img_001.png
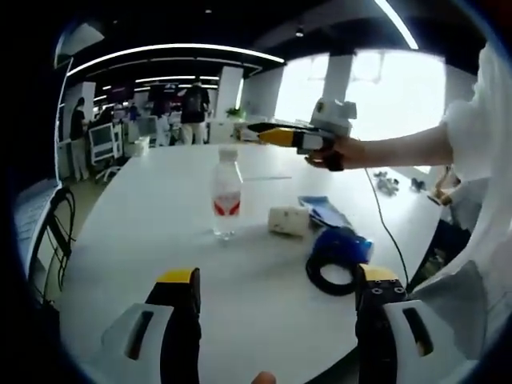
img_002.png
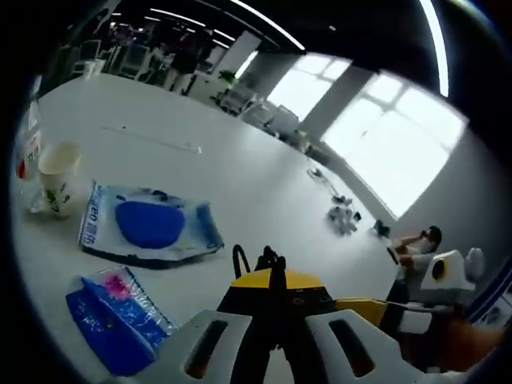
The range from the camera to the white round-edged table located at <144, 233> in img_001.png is 28.2 cm.
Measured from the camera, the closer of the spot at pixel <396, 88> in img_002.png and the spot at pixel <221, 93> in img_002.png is the spot at pixel <396, 88> in img_002.png.
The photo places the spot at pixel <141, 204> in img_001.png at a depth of 36.3 cm.
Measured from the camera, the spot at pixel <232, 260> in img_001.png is 28.2 cm away.
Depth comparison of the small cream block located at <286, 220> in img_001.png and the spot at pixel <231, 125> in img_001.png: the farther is the spot at pixel <231, 125> in img_001.png.
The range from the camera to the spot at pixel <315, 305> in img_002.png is 6.2 cm.
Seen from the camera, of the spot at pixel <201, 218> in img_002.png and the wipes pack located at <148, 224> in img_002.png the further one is the spot at pixel <201, 218> in img_002.png.
